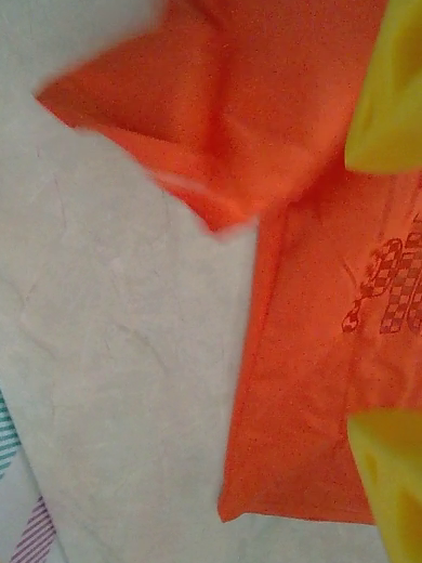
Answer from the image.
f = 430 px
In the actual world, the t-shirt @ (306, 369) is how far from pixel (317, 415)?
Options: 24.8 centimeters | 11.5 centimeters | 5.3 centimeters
5.3 centimeters
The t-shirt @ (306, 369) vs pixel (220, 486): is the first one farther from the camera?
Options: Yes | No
No
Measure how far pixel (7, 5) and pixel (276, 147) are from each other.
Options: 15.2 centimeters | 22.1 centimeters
15.2 centimeters
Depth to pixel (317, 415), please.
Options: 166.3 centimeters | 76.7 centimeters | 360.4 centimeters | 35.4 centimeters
35.4 centimeters
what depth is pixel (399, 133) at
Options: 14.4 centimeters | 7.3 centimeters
7.3 centimeters
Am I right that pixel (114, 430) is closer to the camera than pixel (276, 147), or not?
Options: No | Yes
No
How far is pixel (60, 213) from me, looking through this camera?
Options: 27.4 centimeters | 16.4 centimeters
27.4 centimeters
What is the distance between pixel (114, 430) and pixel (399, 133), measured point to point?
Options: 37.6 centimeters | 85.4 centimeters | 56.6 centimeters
37.6 centimeters
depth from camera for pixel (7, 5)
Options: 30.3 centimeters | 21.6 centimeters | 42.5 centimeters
21.6 centimeters
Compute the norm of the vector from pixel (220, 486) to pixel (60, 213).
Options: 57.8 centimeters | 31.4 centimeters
31.4 centimeters
